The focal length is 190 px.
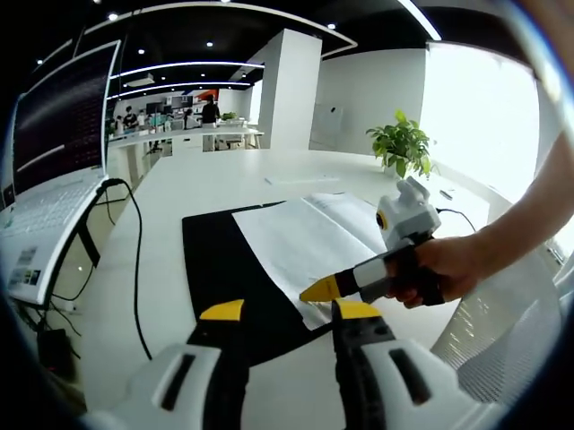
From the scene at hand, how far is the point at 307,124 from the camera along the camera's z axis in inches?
115.90

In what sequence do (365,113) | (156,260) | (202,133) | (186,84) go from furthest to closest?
(186,84)
(365,113)
(202,133)
(156,260)

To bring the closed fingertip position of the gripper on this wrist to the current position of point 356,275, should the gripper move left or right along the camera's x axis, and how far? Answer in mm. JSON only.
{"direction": "right", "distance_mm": 63}

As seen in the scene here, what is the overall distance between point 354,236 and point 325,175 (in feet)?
1.458

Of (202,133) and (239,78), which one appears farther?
(239,78)

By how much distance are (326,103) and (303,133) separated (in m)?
1.086

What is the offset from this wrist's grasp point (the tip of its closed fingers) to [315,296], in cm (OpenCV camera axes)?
(2.5, 3.0, 7.8)

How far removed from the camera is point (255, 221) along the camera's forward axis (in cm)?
37.4

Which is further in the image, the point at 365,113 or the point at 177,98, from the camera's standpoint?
the point at 177,98

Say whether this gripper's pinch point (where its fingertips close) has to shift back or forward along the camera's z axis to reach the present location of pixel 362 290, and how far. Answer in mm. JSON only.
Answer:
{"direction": "forward", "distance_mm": 55}

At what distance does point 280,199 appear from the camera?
0.486m

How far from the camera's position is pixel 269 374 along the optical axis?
0.446 ft

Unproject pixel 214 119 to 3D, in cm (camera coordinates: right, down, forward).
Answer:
(-181.2, -231.9, 390.1)

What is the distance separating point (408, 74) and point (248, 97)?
19.103 feet

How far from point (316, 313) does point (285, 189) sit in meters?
0.402

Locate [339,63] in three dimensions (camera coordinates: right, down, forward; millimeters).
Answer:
(1011, -3092, 2814)

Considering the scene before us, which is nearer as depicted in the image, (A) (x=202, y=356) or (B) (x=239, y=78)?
(A) (x=202, y=356)

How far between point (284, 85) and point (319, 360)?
10.191 feet

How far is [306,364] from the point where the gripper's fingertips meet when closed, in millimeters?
101

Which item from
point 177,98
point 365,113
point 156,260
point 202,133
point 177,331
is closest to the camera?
point 177,331

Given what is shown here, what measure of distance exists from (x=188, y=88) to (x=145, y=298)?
7567mm

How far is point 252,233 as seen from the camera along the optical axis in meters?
0.342

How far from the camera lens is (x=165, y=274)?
0.224 metres

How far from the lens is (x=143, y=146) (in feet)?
7.786

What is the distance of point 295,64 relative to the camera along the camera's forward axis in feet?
7.451

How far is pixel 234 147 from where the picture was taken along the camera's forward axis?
13.254ft

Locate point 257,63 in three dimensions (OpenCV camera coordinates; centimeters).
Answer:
(-90.9, -435.4, 405.3)
